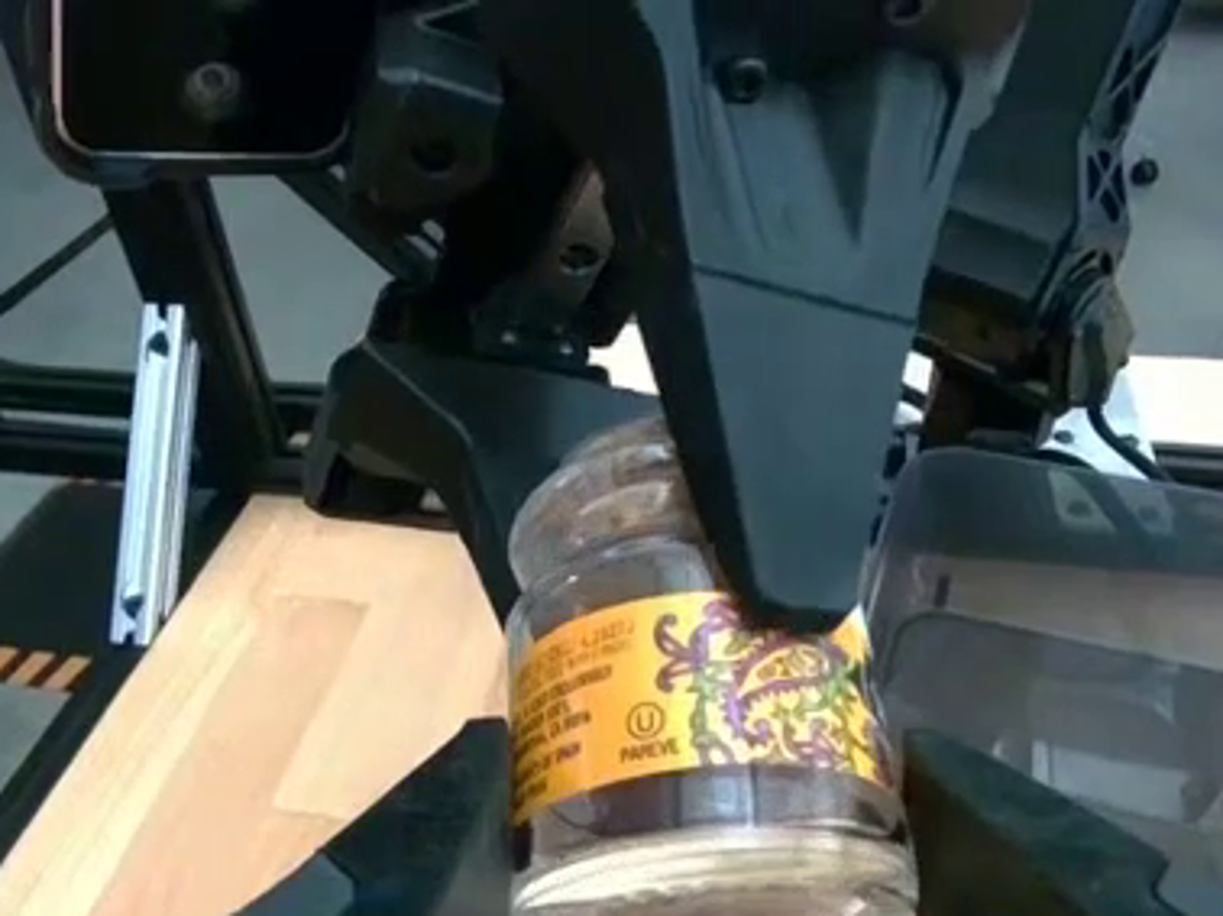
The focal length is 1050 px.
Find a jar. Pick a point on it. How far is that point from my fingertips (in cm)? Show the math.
Where the fingertips would meet: pixel (714, 762), depth ~ 10.9 cm
Jar: pixel (700, 759), depth ~ 9.5 cm
Forward = object depth - fingertip depth = 9.5 - 10.9 = -1.4 cm
Right of the fingertips ~ -0.3 cm
Down from the fingertips ~ -0.3 cm
Straight-line distance = sqrt(forward**2 + right**2 + down**2) = sqrt((-1.4)**2 + (-0.3)**2 + (-0.3)**2) = 1.5 cm
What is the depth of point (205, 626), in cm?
47.6
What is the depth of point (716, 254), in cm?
10.5
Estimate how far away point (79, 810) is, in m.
0.404
